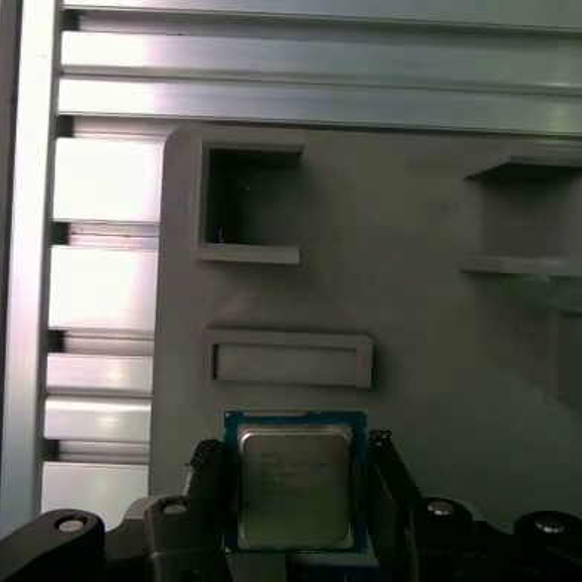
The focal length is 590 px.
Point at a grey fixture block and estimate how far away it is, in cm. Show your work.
Position in the image: (242, 355)
Opposite edges: (210, 355), (372, 362)
Apparent size = √((372 - 210)² + (362 - 355)²) = 162 px
True size ≈ 5.5 cm
Distance from the camera = focal length × true size / apparent size = 590 × 5.5 / 162 = 20.0 cm
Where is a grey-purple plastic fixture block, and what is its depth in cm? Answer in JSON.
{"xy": [544, 196], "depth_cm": 20.3}
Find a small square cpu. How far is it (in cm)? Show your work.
Position in the image: (302, 459)
Opposite edges: (296, 413), (296, 550)
Apparent size = 550 - 413 = 137 px
True size ≈ 3.2 cm
Distance from the camera = focal length × true size / apparent size = 590 × 3.2 / 137 = 13.8 cm
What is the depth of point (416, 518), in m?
0.105
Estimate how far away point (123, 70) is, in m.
0.220
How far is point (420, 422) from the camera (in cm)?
21.0
